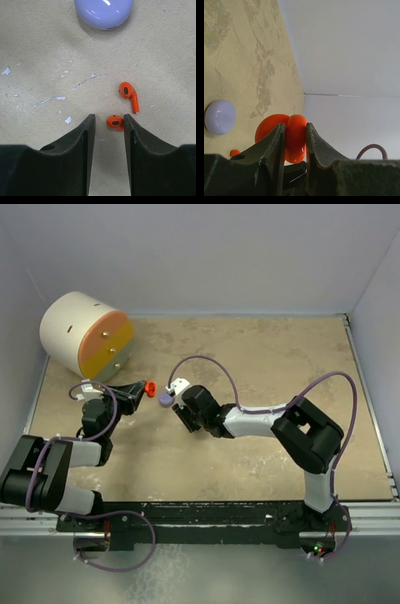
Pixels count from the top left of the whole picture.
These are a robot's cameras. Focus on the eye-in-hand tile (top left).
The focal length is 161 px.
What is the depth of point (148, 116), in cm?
15.7
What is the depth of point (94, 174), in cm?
15.9
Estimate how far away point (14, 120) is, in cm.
14.9
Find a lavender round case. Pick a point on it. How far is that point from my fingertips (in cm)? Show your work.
Where the fingertips would meet: at (109, 117), depth ~ 15.0 cm
Lavender round case: at (103, 9), depth ~ 12.6 cm
Ahead = object depth - fingertip depth = 12.6 - 15.0 = -2.4 cm
Right of the fingertips ~ -0.5 cm
Down from the fingertips ~ -8.7 cm
Total distance = sqrt(ahead**2 + right**2 + down**2) = sqrt((-2.4)**2 + (-0.5)**2 + (-8.7)**2) = 9.0 cm
